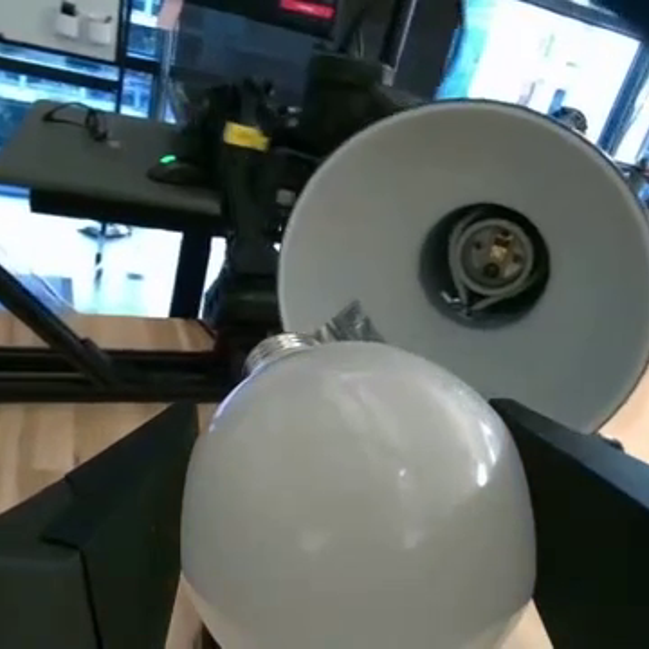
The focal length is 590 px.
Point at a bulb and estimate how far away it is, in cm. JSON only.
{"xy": [359, 520], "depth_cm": 8.0}
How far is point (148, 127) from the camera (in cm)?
115.5
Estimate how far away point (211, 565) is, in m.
0.084
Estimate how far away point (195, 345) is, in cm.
72.4
